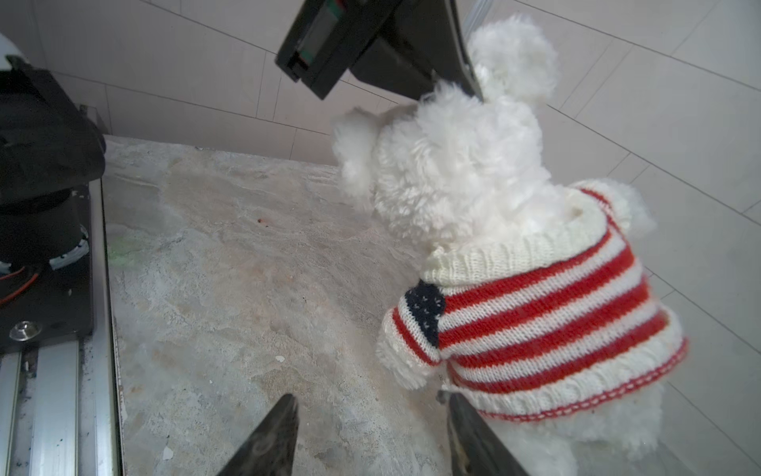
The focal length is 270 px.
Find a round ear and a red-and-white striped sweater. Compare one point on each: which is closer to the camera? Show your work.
Round ear: at (513, 56), depth: about 15.6 cm
Red-and-white striped sweater: at (553, 338), depth: about 11.4 cm
Comparison: 11.4 < 15.6
Closer: red-and-white striped sweater
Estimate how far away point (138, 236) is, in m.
0.321
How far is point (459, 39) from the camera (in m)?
0.130
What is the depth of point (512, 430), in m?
0.128
